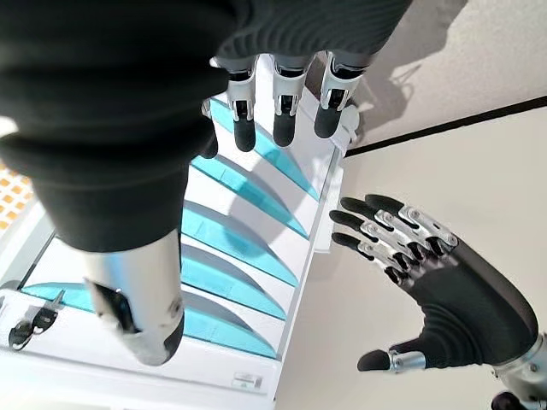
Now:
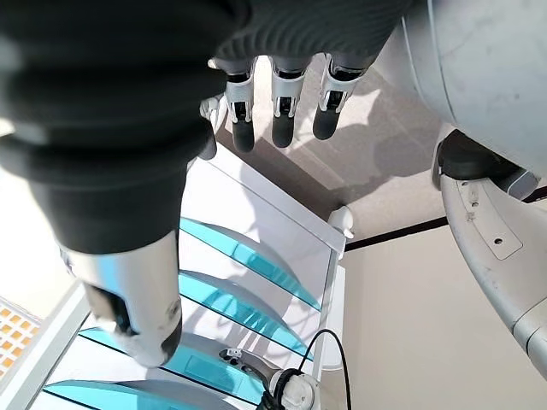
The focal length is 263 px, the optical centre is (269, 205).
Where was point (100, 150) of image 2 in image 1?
on the gripper
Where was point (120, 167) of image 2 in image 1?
on the gripper
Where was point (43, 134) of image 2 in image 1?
on the gripper
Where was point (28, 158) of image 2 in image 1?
on the gripper
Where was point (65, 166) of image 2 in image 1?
on the gripper
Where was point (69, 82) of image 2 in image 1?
on the gripper
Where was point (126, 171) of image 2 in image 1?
on the gripper
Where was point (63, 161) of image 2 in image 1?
on the gripper
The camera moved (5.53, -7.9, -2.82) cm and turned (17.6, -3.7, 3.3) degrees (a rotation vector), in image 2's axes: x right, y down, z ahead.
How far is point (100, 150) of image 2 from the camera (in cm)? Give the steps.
In image 1: it moves with the camera, so can't triangulate
Depth ~ 4.5 cm
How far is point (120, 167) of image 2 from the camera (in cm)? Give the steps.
In image 1: it moves with the camera, so can't triangulate
Depth ~ 4.6 cm
